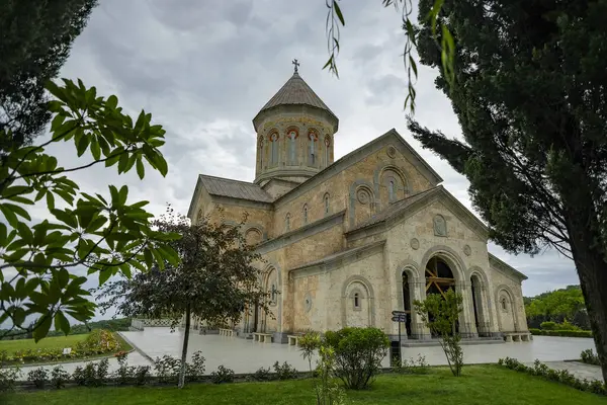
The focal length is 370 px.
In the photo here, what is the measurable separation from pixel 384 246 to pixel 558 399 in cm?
857

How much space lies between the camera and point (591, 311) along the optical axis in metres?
5.67

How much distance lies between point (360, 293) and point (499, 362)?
5524 mm

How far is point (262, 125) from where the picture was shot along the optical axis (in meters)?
26.3

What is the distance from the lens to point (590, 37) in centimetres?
443

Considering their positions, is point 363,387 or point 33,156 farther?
point 363,387

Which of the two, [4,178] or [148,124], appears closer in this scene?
[4,178]

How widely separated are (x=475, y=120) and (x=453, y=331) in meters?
5.52

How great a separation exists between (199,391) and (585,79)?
7.73 m

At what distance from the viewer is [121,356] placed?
330 inches

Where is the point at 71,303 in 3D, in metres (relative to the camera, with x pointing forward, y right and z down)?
(1.23, -0.77, 0.33)

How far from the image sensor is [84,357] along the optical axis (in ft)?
37.1

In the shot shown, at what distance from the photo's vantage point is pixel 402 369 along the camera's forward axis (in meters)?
8.94

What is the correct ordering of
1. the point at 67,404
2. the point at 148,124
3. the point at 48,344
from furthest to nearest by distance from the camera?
the point at 48,344
the point at 67,404
the point at 148,124

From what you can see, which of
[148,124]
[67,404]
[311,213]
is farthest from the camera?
[311,213]

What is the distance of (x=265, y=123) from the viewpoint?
26.0m

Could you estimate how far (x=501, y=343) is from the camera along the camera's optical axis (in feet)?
50.3

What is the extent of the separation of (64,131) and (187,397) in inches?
243

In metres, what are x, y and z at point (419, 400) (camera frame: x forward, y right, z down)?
(6.25, 1.95, 3.33)

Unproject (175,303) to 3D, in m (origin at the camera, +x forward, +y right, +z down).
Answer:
(7.48, -2.58, 2.03)

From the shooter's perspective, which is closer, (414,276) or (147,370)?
(147,370)

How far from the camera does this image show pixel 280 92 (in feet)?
91.0

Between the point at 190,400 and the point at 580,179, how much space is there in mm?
6802
